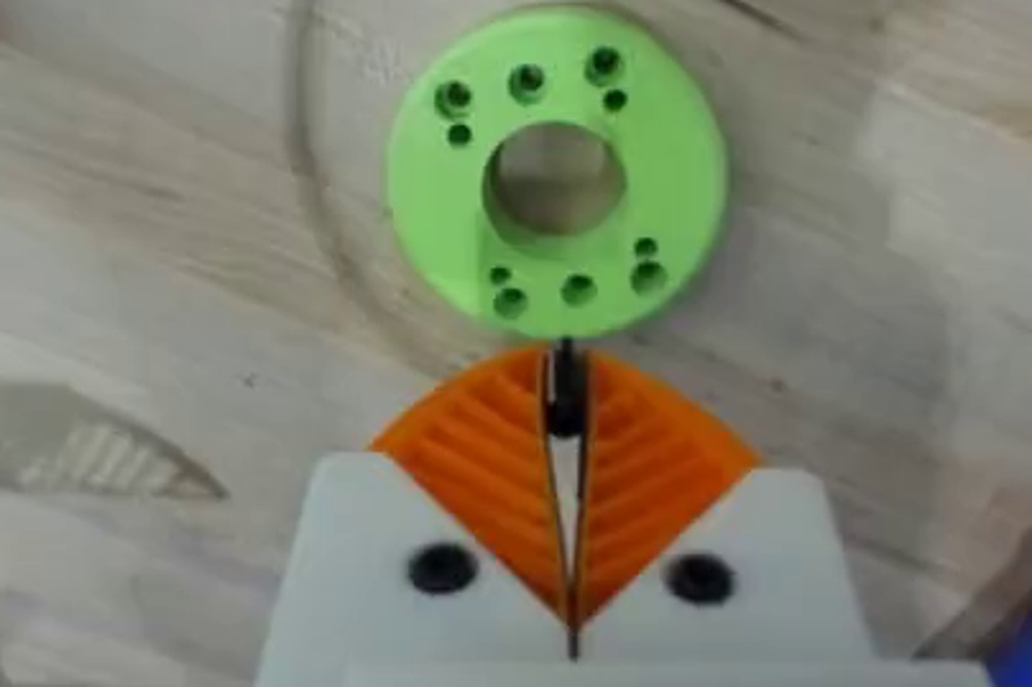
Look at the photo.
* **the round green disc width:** 0.085 m.
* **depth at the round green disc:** 0.226 m.
